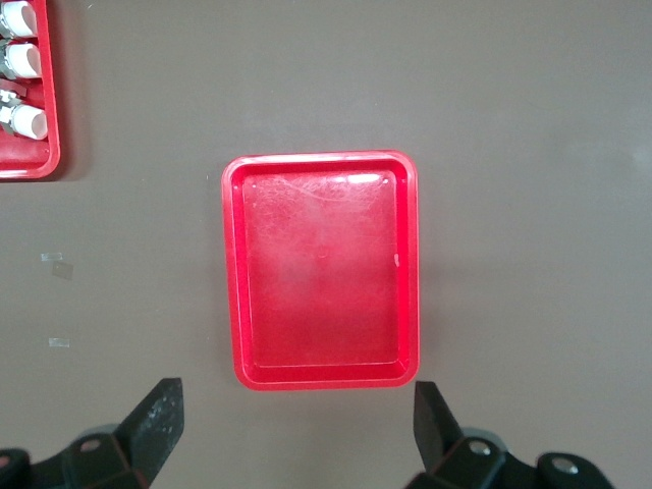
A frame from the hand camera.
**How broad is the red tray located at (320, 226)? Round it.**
About 26 cm

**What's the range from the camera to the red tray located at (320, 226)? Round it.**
About 57 cm

